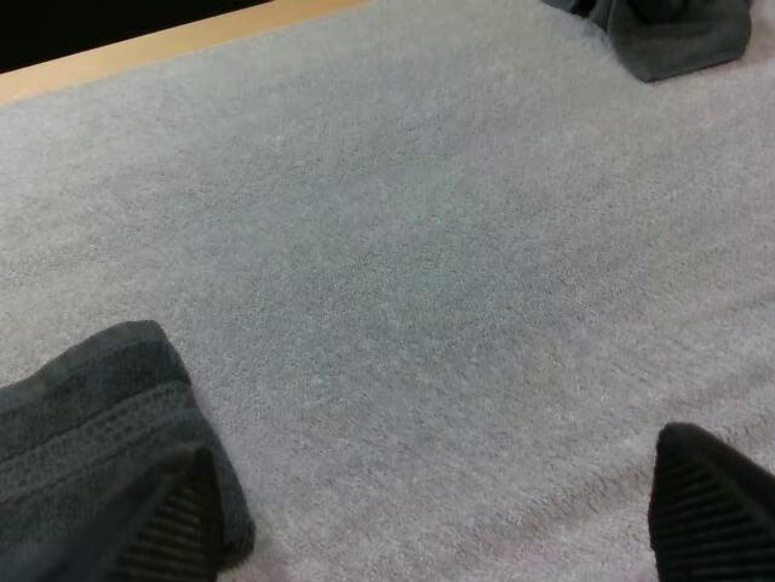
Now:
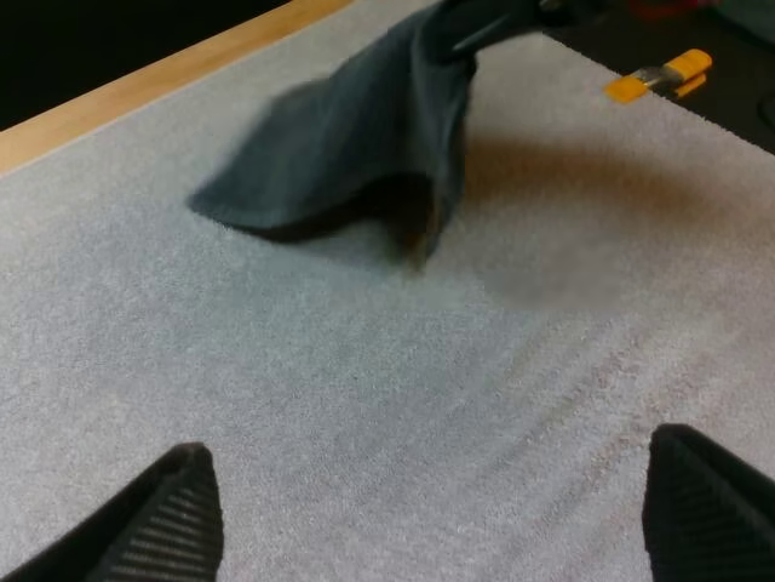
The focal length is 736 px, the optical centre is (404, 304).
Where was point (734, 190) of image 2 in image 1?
out of view
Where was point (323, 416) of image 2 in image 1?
[571, 229]
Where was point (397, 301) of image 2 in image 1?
[669, 152]
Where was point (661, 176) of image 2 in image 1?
out of view
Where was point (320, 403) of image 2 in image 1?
[569, 218]
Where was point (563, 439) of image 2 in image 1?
out of view
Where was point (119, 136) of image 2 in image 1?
out of view
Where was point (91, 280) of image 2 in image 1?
[380, 96]
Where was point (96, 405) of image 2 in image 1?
[365, 184]
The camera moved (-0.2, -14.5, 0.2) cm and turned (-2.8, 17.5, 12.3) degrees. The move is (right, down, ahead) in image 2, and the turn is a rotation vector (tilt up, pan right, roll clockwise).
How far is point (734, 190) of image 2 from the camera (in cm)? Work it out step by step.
Same point in image 1: out of view, so can't triangulate
Depth ≈ 60.4 cm
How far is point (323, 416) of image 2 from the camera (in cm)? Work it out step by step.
Same point in image 1: (571, 229)
Lens distortion: small
With the camera's turn undone = (571, 229) rotated by (2.8, -17.5, -12.3) degrees = (322, 185)
Parallax in y = 185 − 416 = -231 px
Pixels from centre = 185 − 304 = -119 px
Depth = (focal length × move down − pixels from centre × move ahead) / parallax = (736 × (-14.5) − (-119) × 0.2) / (-231) = (-10672 − (-23.8)) / (-231) = -10648.2 / (-231) = 46.1 cm
